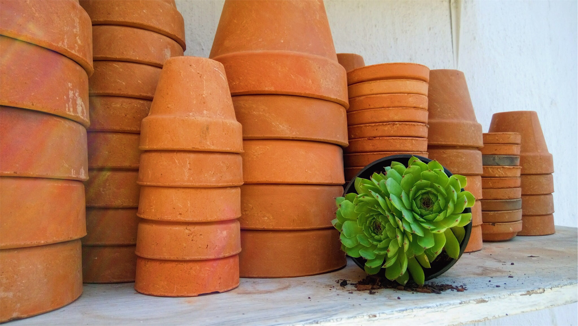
Operator: Check which of the orange clay pot located at [291, 118] and the succulent rosette located at [404, 219] is farther from the camera.
Robot: the orange clay pot
Operator: Is the tall stack of clay pots located at [190, 183] more than 0.3m from where the picture was taken?
Robot: yes
Operator: Is it the case that the black plastic plant pot located at [442, 257] lies farther from the camera than the stack of terracotta saucers located at [386, 113]?
Robot: no
Operator: Guess how far the spot at [153, 59] is from the lens.
Robot: approximately 0.558m
Operator: The spot at [206, 119] — depth?
Robot: approximately 0.493m
